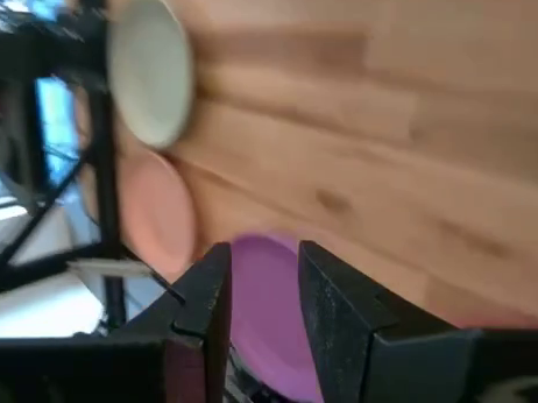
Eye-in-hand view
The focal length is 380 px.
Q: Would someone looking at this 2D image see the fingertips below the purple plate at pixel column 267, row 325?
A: no
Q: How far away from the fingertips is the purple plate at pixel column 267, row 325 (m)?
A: approx. 0.391 m
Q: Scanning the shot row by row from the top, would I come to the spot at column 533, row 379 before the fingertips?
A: no
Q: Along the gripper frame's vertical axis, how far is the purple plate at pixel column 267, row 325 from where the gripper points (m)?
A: down 0.263 m
